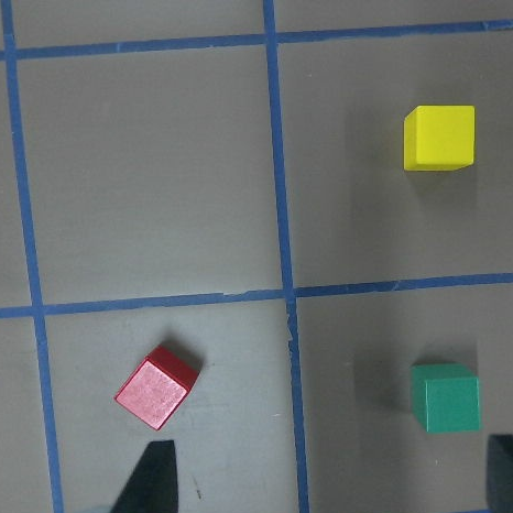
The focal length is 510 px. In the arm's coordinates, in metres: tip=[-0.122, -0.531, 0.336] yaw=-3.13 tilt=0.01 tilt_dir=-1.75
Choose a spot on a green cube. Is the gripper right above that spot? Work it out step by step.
Green cube: at (445, 388)
Spot straight below the gripper: (300, 290)
Error right in the picture ≈ 0.130 m
Error up in the picture ≈ -0.086 m
Picture right, in the arm's axes = (cos(yaw), sin(yaw)) = (cos(-3.13), sin(-3.13)) = (-1.000, -0.012)
Picture up, in the arm's axes = (-sin(yaw), cos(yaw)) = (0.012, -1.000)
Move = error right · picture right + error up · picture up = 0.130 · (-1.000, -0.012) + (-0.086) · (0.012, -1.000) = (-0.131, 0.084) m
New position = tip + move = (-0.122, -0.531) + (-0.131, 0.084) = (-0.253, -0.447) m
Length of the move = √((-0.131)² + 0.084²) = 0.156 m
Lined up (within 0.02 m)? 0.156 ≥ 0.02, so no
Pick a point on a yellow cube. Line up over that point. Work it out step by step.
Yellow cube: at (440, 131)
Spot straight below the gripper: (300, 290)
Error right in the picture ≈ 0.123 m
Error up in the picture ≈ 0.146 m
Picture right, in the arm's axes = (cos(yaw), sin(yaw)) = (cos(-3.13), sin(-3.13)) = (-1.000, -0.012)
Picture up, in the arm's axes = (-sin(yaw), cos(yaw)) = (0.012, -1.000)
Move = error right · picture right + error up · picture up = 0.123 · (-1.000, -0.012) + 0.146 · (0.012, -1.000) = (-0.121, -0.147) m
New position = tip + move = (-0.122, -0.531) + (-0.121, -0.147) = (-0.243, -0.678) m
Length of the move = √((-0.121)² + (-0.147)²) = 0.190 m
Lined up to begin with (within 0.02 m)? 0.190 ≥ 0.02, so no
